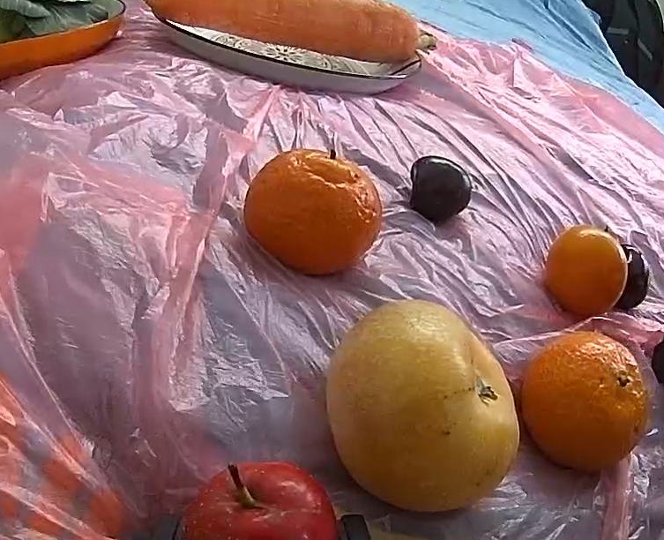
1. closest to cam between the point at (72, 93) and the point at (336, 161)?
the point at (336, 161)
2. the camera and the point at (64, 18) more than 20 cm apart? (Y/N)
Y
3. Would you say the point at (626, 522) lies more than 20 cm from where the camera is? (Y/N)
N
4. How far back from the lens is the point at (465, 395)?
11.7 cm
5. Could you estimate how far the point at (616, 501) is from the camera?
14.4 cm
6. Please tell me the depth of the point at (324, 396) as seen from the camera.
13.5 cm
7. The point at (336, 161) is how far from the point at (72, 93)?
13.3 cm
